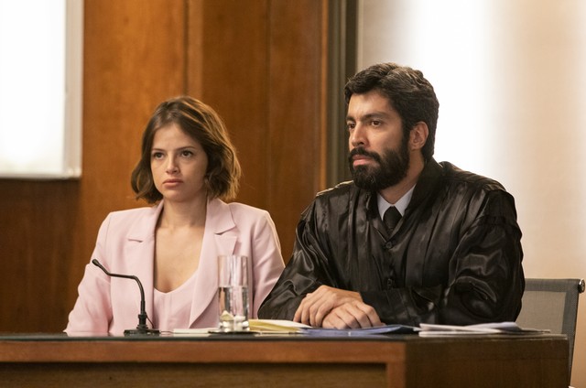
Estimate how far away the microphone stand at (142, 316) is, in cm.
518.7
